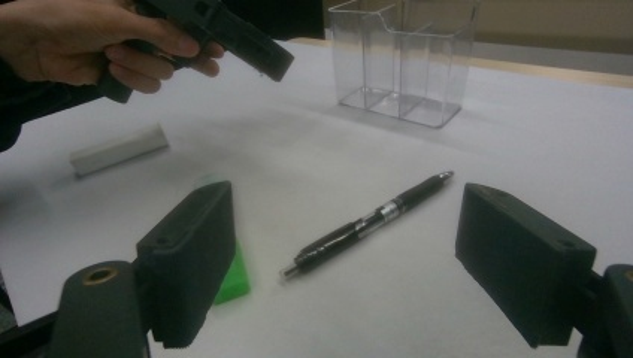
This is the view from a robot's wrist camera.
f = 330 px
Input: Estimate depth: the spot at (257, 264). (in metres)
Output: 0.208m.
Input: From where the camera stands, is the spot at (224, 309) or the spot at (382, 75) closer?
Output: The spot at (224, 309).
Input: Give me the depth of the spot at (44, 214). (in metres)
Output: 0.276m.
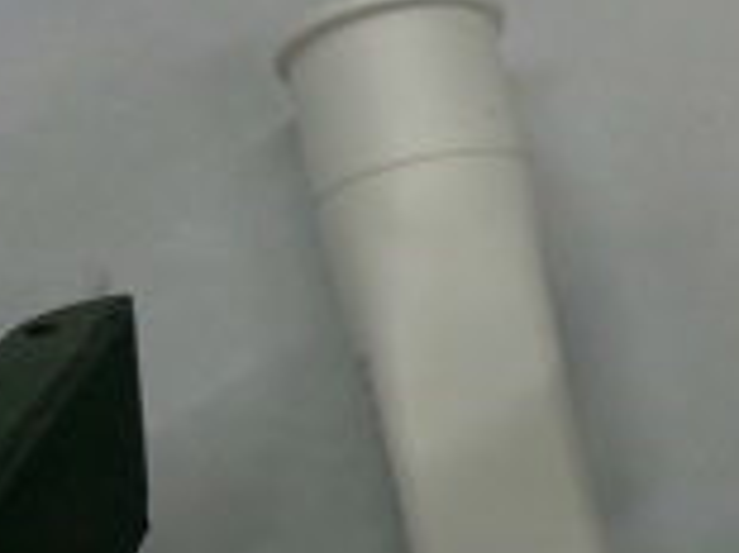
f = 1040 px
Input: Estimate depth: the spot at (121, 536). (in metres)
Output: 0.090m.
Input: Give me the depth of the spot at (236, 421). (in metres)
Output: 0.122m.
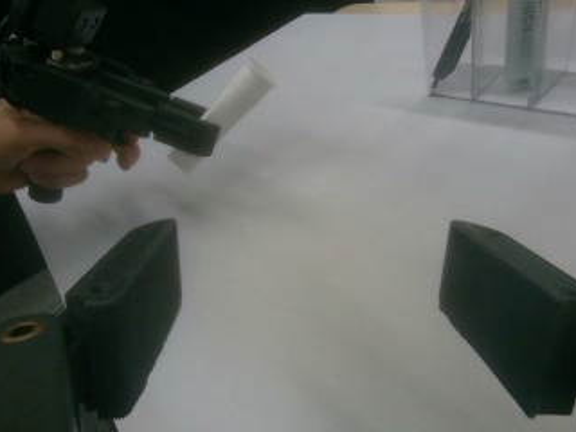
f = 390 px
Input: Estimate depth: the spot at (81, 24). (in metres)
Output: 0.247m.
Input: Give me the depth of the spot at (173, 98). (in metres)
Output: 0.281m.
